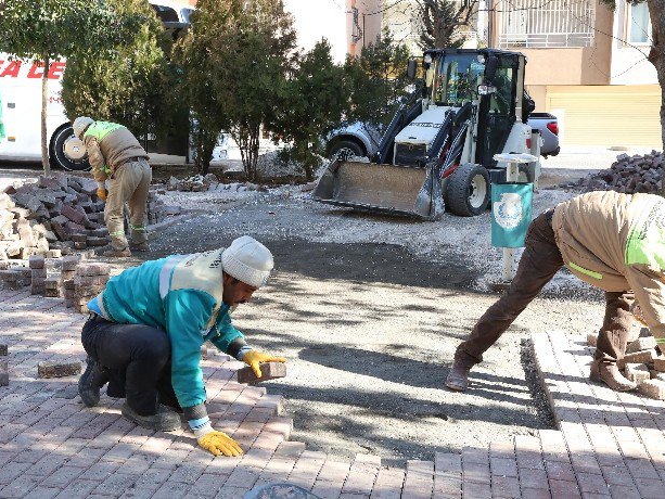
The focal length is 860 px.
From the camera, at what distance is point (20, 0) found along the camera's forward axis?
11965 millimetres

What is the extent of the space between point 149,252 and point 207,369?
15.5 feet

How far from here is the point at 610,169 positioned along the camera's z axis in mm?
16181

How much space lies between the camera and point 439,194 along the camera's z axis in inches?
460

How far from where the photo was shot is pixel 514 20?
95.6 feet

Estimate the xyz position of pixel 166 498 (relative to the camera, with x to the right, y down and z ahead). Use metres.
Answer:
(-0.71, 1.07, 3.70)

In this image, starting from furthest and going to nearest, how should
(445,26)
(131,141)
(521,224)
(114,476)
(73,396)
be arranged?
(445,26)
(131,141)
(521,224)
(73,396)
(114,476)

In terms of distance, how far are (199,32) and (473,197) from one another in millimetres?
6526

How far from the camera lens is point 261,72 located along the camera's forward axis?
14.9 metres

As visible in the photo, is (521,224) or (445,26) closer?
(521,224)

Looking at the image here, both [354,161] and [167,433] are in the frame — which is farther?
[354,161]

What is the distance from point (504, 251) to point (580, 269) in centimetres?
336

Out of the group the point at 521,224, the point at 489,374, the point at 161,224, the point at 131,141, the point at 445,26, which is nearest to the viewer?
the point at 489,374

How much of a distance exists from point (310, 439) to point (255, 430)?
1.21 ft

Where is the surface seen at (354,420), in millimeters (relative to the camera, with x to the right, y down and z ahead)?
(128, 1009, 5061)

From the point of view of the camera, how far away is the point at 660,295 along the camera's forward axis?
173 inches

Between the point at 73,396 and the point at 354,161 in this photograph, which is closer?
the point at 73,396

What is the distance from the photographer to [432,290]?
842 centimetres

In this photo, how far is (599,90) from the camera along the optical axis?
29396mm

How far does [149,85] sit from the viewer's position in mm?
16282

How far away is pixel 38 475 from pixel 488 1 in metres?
27.6

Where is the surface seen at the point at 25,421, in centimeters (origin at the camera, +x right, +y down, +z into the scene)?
(-162, 90, 453)

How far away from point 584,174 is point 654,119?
36.6 ft
